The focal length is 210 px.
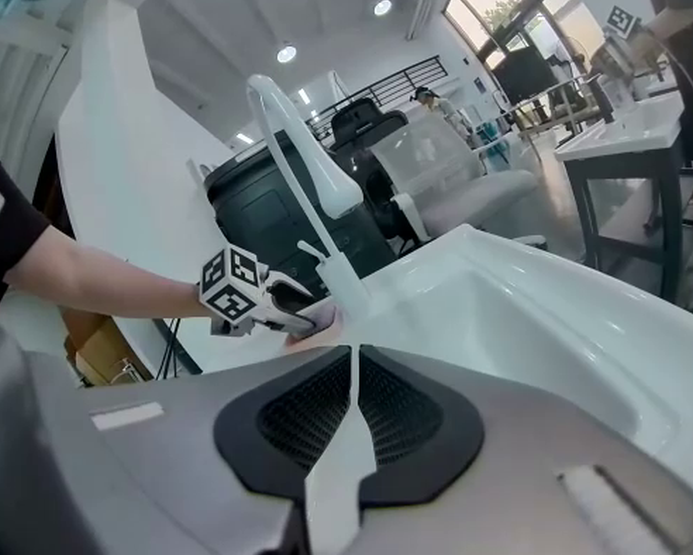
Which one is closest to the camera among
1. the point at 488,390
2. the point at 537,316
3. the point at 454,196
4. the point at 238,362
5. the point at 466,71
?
the point at 488,390

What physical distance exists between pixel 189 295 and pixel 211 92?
5.989 metres

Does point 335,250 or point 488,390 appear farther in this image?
point 335,250

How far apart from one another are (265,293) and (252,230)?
0.507 metres

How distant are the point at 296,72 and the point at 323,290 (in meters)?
6.085

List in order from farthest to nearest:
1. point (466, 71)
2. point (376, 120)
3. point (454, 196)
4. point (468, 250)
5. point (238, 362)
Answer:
point (466, 71) → point (376, 120) → point (454, 196) → point (238, 362) → point (468, 250)

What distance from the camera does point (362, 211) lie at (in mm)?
827

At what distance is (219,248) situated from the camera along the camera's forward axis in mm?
656

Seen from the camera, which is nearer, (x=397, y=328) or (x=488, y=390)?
(x=488, y=390)

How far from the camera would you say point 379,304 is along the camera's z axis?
0.364 meters

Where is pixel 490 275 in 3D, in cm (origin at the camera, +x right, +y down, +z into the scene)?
(18.6, 0.3, 24.3)

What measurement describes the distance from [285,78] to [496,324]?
647.3cm

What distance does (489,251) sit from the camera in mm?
275

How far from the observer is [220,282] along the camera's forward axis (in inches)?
9.87

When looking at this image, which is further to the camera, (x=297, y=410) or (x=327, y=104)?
(x=327, y=104)

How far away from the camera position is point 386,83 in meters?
4.124

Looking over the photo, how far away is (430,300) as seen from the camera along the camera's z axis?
32.8cm

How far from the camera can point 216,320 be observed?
342 mm

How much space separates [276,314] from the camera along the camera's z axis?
0.328 m

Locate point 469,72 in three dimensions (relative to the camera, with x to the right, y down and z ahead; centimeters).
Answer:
(319.9, -513.5, 338.7)

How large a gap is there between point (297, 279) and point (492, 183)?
874 millimetres

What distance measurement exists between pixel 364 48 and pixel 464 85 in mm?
2882

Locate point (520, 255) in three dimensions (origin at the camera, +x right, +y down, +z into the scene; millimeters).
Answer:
(213, -19, 215)
